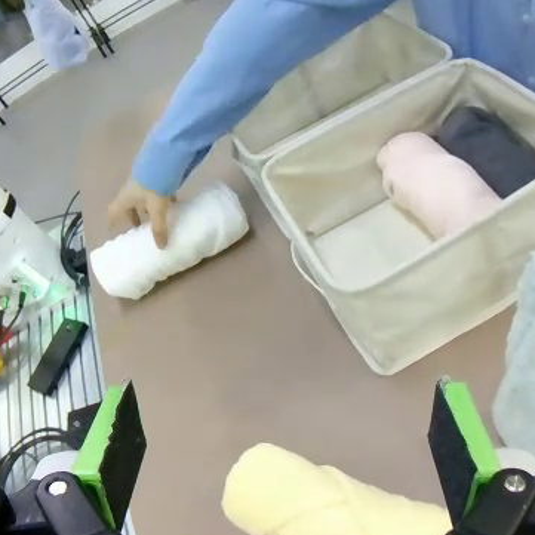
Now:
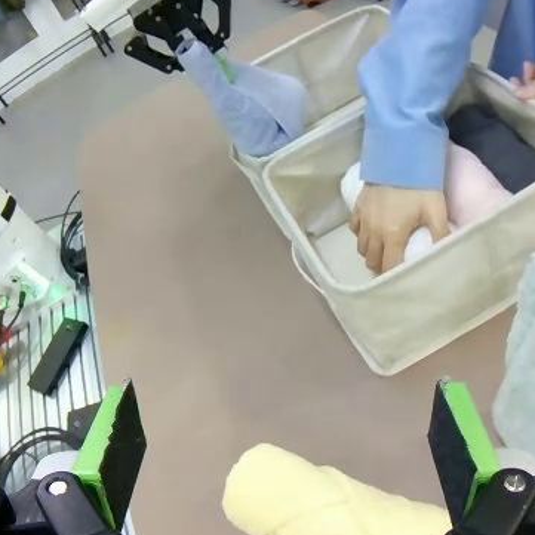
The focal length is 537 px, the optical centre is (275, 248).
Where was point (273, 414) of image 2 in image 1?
[273, 414]
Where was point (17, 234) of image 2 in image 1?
[17, 235]
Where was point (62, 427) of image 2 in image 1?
[62, 427]
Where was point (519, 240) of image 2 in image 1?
[518, 239]
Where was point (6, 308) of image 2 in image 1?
[6, 309]
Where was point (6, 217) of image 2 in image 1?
[7, 215]
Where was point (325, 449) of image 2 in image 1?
[325, 449]
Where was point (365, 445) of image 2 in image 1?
[365, 445]
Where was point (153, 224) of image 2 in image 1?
hidden
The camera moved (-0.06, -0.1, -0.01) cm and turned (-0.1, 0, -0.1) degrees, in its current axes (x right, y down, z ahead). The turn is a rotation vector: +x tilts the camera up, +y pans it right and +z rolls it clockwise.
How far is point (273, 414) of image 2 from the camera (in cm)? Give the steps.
Same point in image 1: (273, 414)
Lens distortion: small
Without the rotation = (273, 414) rotated by (0.1, 0, 0.1) degrees = (273, 413)
Shift in y = 413 − 414 = -1 px, too small to triangulate
Depth ≈ 54.0 cm
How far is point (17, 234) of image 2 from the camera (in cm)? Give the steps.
Same point in image 1: (17, 235)
Lens distortion: too large to triangulate
Depth ≈ 96.0 cm
